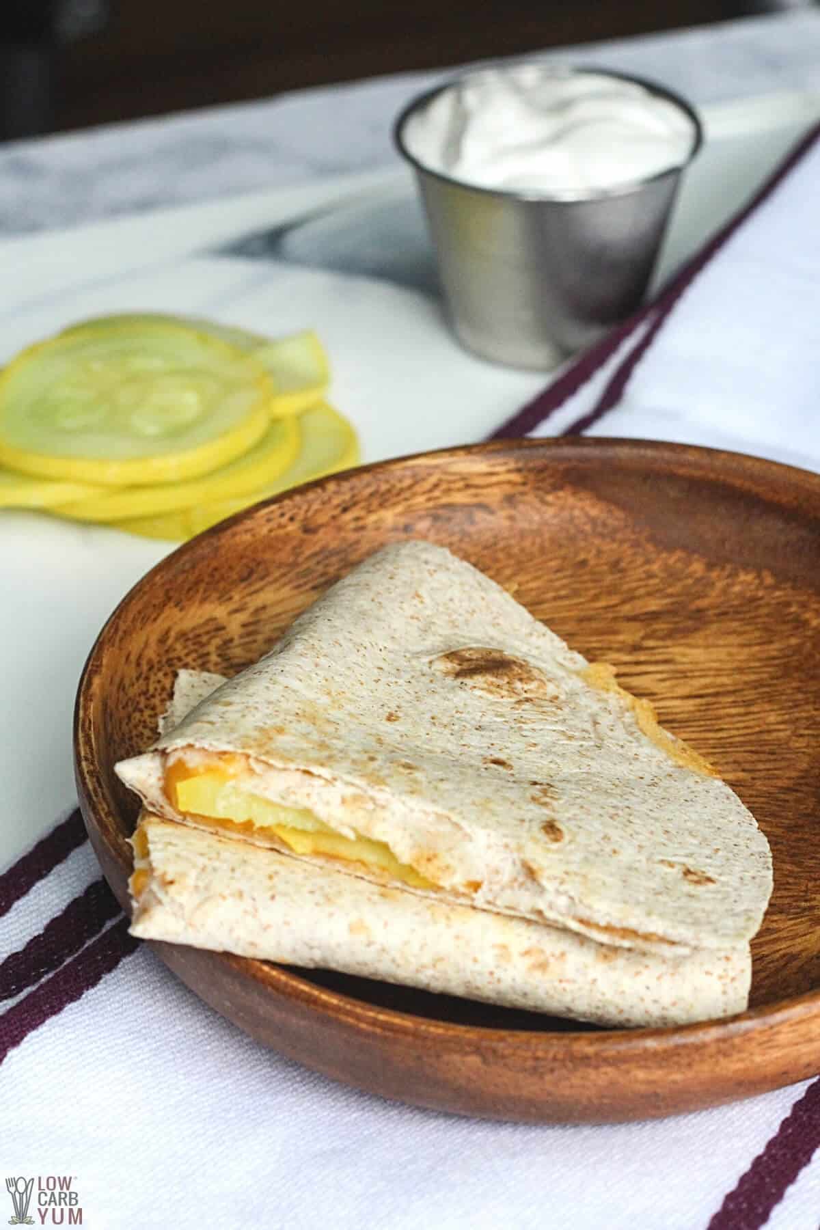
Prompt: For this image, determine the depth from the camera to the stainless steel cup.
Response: 47.7 centimeters.

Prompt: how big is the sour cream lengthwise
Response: 6.2 centimeters.

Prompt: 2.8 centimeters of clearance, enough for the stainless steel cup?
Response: No.

